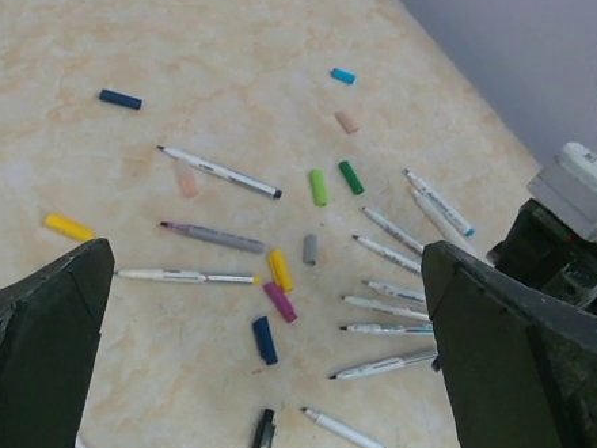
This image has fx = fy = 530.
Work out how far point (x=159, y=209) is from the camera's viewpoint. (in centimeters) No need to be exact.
49cm from the camera.
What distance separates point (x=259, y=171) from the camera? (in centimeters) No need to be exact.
About 57cm from the camera.
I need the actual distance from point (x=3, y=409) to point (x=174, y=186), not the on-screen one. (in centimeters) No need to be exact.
It's about 43cm.
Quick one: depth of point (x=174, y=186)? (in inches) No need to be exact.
Estimated at 20in.
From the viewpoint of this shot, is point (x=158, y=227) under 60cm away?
Yes
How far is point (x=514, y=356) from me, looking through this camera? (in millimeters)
98mm from the camera.
